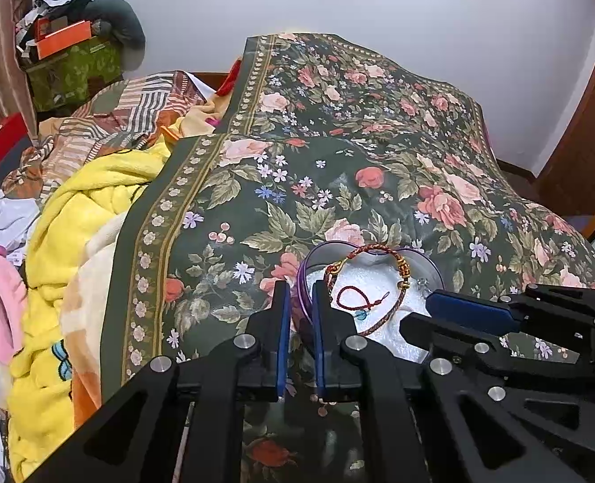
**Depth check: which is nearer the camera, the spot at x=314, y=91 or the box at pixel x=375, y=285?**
the box at pixel x=375, y=285

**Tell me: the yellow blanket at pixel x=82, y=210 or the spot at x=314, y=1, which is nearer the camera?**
the yellow blanket at pixel x=82, y=210

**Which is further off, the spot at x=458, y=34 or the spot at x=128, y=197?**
the spot at x=458, y=34

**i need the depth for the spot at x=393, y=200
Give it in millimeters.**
~236 mm

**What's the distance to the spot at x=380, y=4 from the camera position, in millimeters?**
~926 mm

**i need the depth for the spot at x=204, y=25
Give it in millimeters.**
~1021 mm

